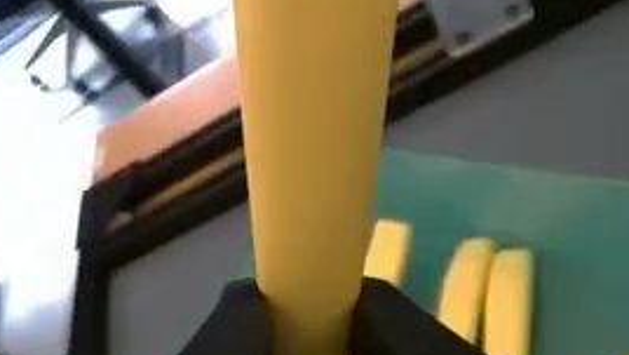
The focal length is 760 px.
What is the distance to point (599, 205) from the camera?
0.989 feet

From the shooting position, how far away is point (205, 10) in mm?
2557

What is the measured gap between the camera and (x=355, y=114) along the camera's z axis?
79mm

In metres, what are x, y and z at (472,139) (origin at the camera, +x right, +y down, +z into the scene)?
(0.085, -0.020, 0.427)

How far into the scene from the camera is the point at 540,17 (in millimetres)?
434

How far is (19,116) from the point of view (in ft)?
9.380

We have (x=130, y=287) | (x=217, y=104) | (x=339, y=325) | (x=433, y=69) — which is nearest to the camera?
(x=339, y=325)

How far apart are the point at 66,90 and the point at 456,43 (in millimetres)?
2545

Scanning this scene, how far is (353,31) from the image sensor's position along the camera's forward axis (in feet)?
0.241

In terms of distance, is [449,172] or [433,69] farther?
[433,69]

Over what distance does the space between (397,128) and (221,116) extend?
0.139m

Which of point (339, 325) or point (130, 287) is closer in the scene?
point (339, 325)

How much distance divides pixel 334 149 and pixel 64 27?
304.9cm

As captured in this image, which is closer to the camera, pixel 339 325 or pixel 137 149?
pixel 339 325

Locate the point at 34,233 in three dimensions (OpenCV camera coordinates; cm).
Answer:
(-88.2, 17.7, 230.2)

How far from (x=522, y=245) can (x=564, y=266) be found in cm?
2.0

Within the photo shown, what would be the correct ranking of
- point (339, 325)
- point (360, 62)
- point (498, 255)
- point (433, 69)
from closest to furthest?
point (360, 62)
point (339, 325)
point (498, 255)
point (433, 69)

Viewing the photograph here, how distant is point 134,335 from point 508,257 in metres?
0.244

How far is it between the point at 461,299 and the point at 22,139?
264.5 cm

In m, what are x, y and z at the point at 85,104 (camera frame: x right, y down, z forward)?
(-0.814, -0.258, 2.623)

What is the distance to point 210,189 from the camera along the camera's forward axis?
0.499 meters

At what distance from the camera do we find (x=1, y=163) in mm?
2701

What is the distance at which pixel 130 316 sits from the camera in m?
0.486
